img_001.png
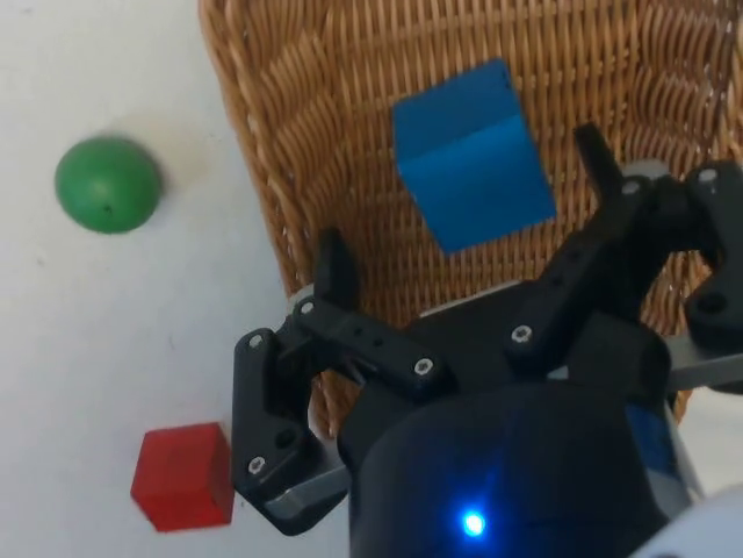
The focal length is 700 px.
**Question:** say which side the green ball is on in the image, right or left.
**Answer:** left

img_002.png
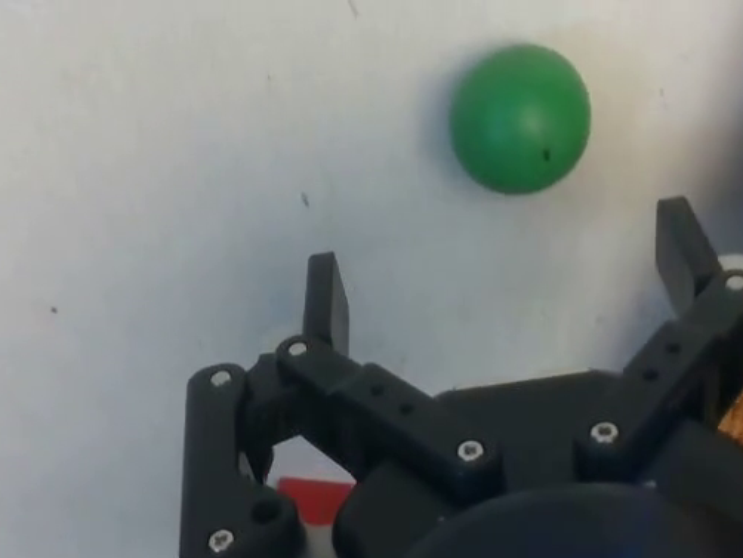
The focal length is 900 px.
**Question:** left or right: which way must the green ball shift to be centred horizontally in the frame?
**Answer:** left

